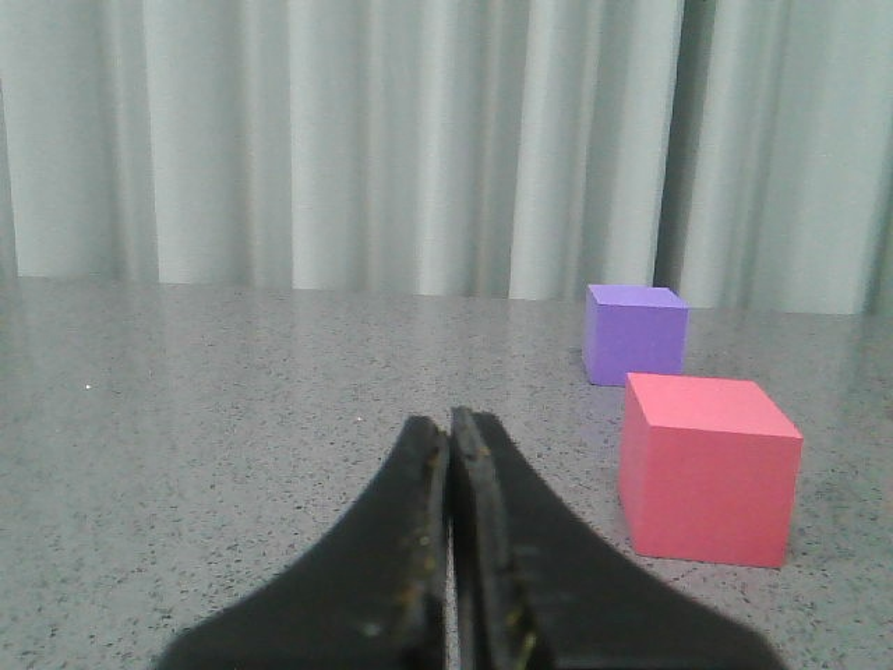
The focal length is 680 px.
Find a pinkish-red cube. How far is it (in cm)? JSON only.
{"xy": [708, 445], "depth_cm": 27.7}
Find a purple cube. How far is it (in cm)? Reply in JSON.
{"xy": [636, 324], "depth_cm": 47.1}
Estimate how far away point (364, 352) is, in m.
0.537
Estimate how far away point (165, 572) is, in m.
0.273
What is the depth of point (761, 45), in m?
0.654
